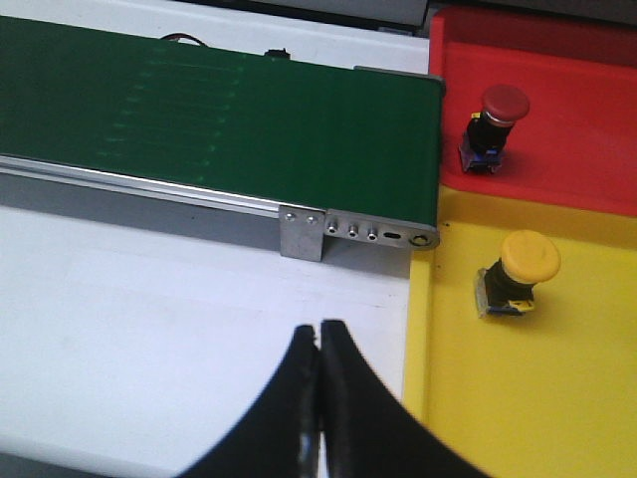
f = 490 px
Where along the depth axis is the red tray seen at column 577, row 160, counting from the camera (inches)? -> The red tray seen at column 577, row 160 sits about 18.3 inches away.
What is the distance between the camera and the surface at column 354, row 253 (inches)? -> Estimated at 15.9 inches.
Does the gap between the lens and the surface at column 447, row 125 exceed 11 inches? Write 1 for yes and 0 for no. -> 1
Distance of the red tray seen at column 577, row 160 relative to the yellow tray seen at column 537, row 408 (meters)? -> Somewhere around 0.244 meters.
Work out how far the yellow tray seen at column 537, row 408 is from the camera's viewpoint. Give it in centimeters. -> Close to 33.9 centimeters.
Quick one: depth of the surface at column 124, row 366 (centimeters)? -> It's roughly 34.6 centimeters from the lens.
